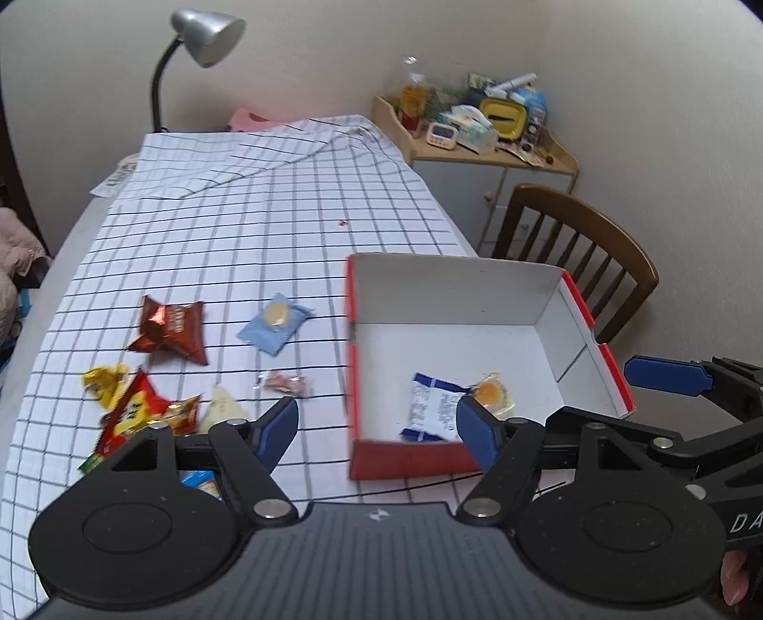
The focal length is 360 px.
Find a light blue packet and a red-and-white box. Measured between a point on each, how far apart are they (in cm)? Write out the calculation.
Light blue packet: pixel (282, 317), depth ≈ 43.3 cm
Red-and-white box: pixel (454, 319), depth ≈ 47.1 cm
Offset in the image plane ≈ 22.1 cm
Depth offset = 47.1 - 43.3 = 3.8 cm
Straight-line distance = sqrt(offset in the image plane^2 + depth offset^2) = sqrt(22.1^2 + 3.8^2) = 22.4 cm
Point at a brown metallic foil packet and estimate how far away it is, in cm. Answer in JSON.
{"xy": [173, 325], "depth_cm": 36.4}
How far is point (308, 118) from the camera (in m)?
0.91
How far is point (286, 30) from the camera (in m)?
0.74
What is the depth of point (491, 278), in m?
0.42
